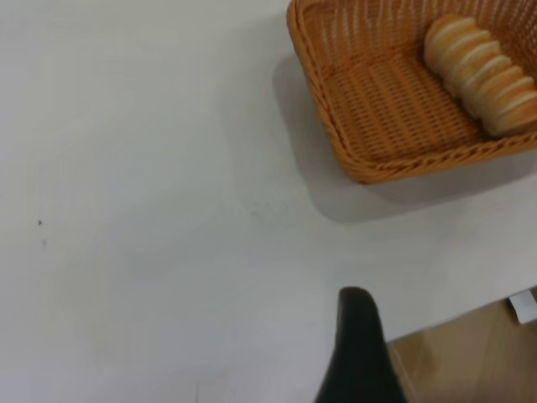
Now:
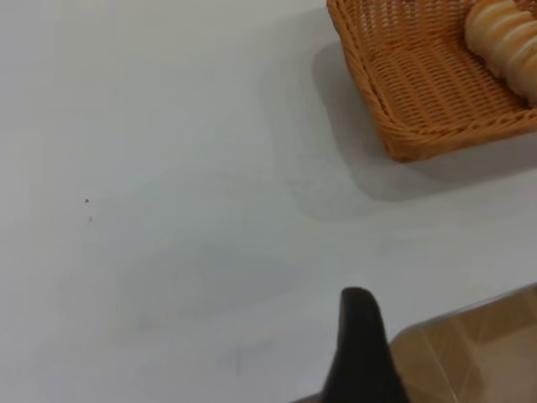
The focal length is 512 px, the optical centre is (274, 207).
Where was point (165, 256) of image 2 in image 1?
[122, 282]
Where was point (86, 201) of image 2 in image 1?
[39, 222]
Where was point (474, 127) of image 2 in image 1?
[429, 161]
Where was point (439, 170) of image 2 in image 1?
[395, 192]
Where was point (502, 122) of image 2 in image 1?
[456, 156]
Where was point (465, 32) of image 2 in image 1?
[424, 48]
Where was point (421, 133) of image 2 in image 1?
[378, 169]
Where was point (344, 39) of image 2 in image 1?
[305, 66]
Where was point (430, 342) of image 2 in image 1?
hidden
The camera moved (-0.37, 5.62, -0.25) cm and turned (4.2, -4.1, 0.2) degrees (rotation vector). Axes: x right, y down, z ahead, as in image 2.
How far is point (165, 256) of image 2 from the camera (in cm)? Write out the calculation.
In image 1: (122, 282)
Lens distortion: small
Corrected for the turn = (122, 282) rotated by (-4.2, 4.1, -0.2) degrees = (160, 320)
Parallax in y = 320 - 256 = 64 px
Pixels from centre = 320 - 207 = 113 px
Depth = (focal length * move down - pixels from centre * move ahead) / parallax = (512 * 5.62 - 113 * (-0.25)) / 64 = (2877.44 - (-28.25)) / 64 = 2905.69 / 64 = 45.4 cm
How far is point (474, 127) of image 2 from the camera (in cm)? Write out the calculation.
In image 1: (429, 161)
Lens distortion: small
Corrected for the turn = (429, 161) rotated by (-4.2, 4.1, -0.2) degrees = (469, 197)
Parallax in y = 197 - 127 = 70 px
Pixels from centre = 197 - 207 = -10 px
Depth = (focal length * move down - pixels from centre * move ahead) / parallax = (512 * 5.62 - (-10) * (-0.25)) / 70 = (2877.44 - 2.5) / 70 = 2874.94 / 70 = 41.1 cm
